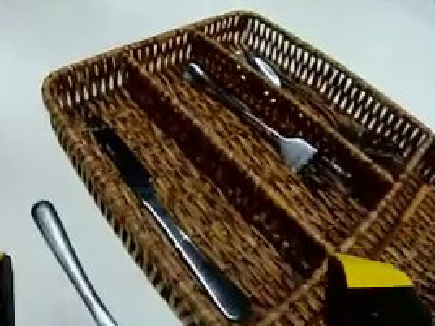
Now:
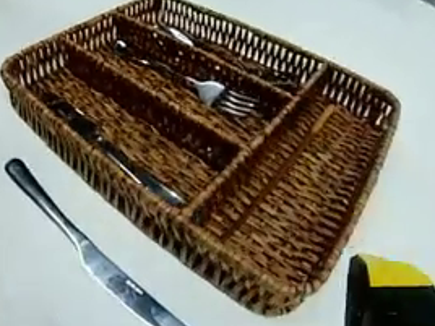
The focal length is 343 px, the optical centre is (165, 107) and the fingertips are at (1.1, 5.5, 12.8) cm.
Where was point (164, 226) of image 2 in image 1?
out of view
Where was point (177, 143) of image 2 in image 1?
[247, 218]
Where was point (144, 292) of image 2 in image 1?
out of view
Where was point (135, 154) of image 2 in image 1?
[193, 226]
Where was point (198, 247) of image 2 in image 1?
out of view
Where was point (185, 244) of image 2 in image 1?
out of view
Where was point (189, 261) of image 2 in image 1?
out of view
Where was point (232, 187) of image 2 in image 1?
[305, 295]
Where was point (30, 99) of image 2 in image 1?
[70, 136]
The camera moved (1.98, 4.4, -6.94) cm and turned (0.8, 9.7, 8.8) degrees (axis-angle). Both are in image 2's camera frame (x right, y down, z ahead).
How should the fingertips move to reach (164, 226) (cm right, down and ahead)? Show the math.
Match in image 1: out of view, so can't triangulate
Depth by eye ~ 22.1 cm
Right of the camera ~ 0.0 cm
Down from the camera ~ 8.0 cm
From the fingertips = (right, down, depth) - fingertips = (0.0, 8.0, 22.1) - (1.1, 5.5, 12.8) = (-1.1, 2.5, 9.3) cm
Between the fingers? no
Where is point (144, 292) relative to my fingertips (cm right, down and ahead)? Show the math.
Match in image 1: out of view, so can't triangulate
Depth by eye ~ 21.7 cm
Right of the camera ~ -1.5 cm
Down from the camera ~ 13.1 cm
From the fingertips = (right, down, depth) - fingertips = (-1.5, 13.1, 21.7) - (1.1, 5.5, 12.8) = (-2.6, 7.6, 8.9) cm
Between the fingers? no
